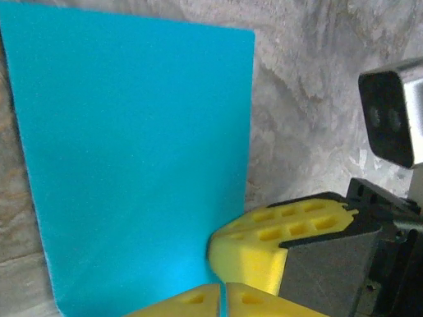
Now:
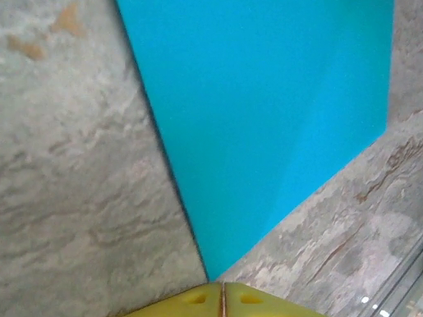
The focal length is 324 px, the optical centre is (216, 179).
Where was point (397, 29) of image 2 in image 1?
hidden
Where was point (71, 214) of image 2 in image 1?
out of view
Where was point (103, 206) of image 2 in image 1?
out of view
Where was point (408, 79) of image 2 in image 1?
out of view
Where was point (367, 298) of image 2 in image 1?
out of view
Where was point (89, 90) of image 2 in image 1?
out of view
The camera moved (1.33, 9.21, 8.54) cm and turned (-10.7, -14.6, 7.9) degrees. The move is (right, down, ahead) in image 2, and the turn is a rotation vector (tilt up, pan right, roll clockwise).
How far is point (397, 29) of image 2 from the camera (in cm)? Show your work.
Match in image 1: hidden, so can't triangulate
Depth: about 11.7 cm
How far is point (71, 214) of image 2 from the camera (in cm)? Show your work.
Match in image 1: out of view, so can't triangulate
Depth: about 5.9 cm
